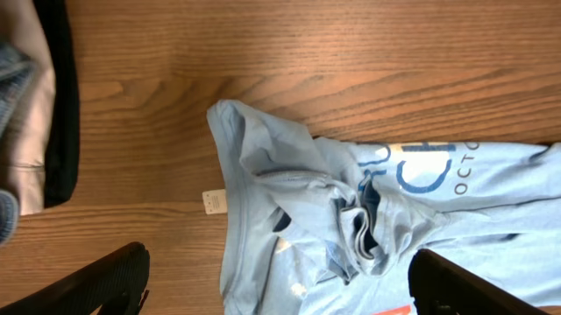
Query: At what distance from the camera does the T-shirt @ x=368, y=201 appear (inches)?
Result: 11.4 inches from the camera.
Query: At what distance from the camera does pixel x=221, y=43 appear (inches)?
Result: 10.1 inches from the camera.
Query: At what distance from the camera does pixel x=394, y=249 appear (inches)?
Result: 10.7 inches from the camera.
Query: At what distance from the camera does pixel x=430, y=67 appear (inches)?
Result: 10.6 inches from the camera.
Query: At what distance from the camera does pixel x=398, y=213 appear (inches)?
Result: 11.2 inches from the camera.
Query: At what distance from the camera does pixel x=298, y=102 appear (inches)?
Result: 10.8 inches from the camera.
